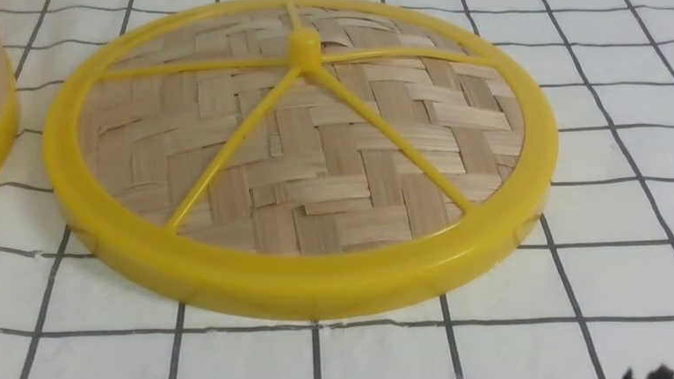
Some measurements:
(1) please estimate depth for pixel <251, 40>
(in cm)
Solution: 38.1 cm.
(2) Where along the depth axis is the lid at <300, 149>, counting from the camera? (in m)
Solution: 0.315 m.
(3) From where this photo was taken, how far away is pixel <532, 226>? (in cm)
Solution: 32.4 cm.
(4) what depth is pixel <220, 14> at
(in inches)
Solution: 16.9 in.
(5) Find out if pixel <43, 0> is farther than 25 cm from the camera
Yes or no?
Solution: Yes.
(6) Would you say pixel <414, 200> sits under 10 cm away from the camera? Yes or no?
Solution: No.
